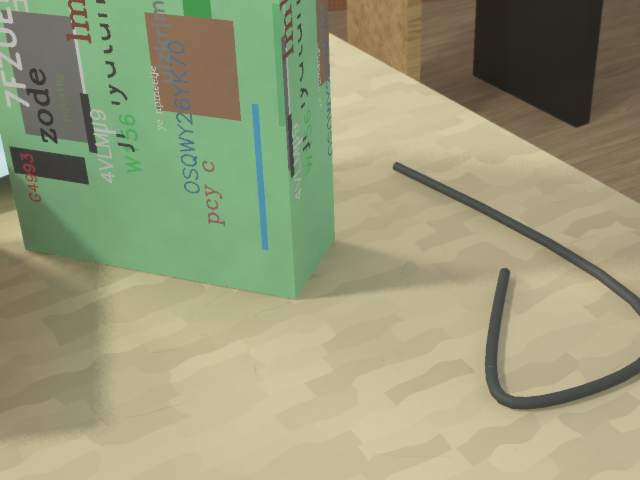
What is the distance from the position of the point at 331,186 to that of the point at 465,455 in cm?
17.9

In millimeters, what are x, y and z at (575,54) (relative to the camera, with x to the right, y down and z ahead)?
(612, -444, 2501)

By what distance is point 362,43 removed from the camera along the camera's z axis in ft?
8.214

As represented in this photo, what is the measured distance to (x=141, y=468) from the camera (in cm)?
42.9

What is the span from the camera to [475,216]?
590 millimetres

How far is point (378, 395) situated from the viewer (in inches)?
18.21

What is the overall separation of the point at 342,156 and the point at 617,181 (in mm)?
1816

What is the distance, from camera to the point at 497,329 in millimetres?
492

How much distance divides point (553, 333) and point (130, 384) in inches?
7.86

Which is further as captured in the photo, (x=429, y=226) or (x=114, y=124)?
(x=429, y=226)

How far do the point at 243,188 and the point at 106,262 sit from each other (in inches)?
4.05

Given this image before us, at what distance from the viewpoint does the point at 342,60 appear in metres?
0.792

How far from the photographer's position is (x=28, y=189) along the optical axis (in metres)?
0.550

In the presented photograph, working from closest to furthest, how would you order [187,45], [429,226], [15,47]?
[187,45] → [15,47] → [429,226]

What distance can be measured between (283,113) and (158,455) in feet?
0.524

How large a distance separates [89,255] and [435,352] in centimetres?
19.7

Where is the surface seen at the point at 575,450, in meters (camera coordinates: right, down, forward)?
(0.105, 0.087, 0.429)

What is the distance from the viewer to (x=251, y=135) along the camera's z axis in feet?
1.588

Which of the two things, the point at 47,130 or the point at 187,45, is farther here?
the point at 47,130

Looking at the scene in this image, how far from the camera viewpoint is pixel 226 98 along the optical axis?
47.8 centimetres

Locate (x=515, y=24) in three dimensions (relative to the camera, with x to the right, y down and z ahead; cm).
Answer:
(49.7, -54.8, 265.6)

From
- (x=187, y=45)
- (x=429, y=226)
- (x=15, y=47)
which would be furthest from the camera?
(x=429, y=226)
